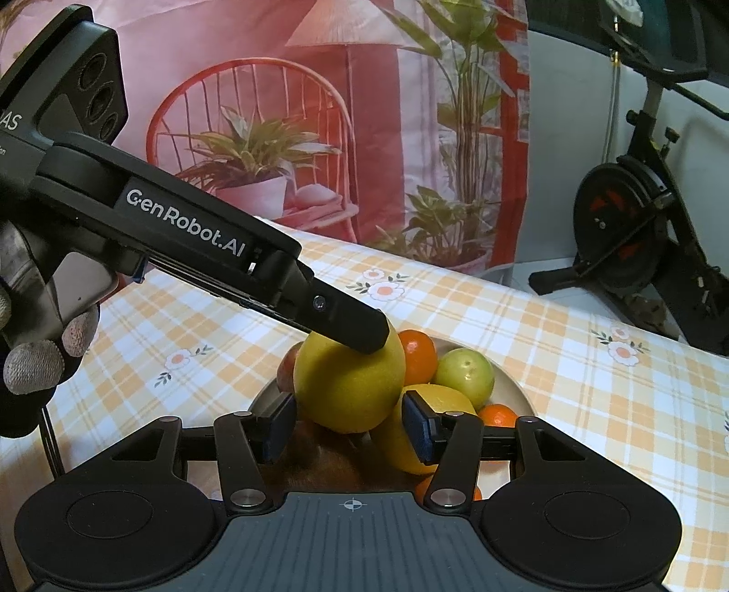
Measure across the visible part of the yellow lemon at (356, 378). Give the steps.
Real span ~ 4.5 cm
Edges: (294, 388), (404, 372)
Span in the image = sqrt((404 - 294)**2 + (388 - 372)**2) = 111 px
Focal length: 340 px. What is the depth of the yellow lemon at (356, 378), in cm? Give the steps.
Distance = focal length * real span / span in the image = 340 * 4.5 / 111 = 13.8 cm
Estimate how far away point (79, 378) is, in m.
0.291
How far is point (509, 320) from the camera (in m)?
0.312
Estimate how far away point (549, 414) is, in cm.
21.9
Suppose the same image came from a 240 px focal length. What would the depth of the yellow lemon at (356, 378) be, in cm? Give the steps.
Distance = focal length * real span / span in the image = 240 * 4.5 / 111 = 9.7 cm
